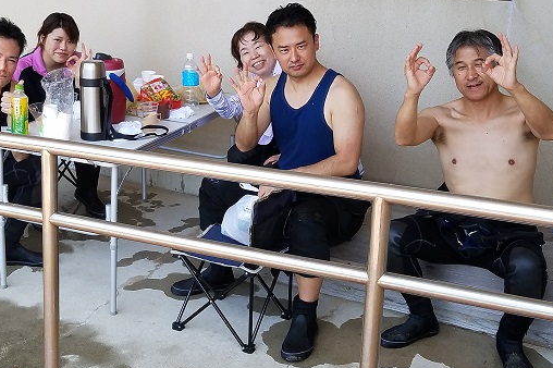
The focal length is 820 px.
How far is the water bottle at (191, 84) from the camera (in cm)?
382.5
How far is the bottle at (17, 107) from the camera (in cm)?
323.5
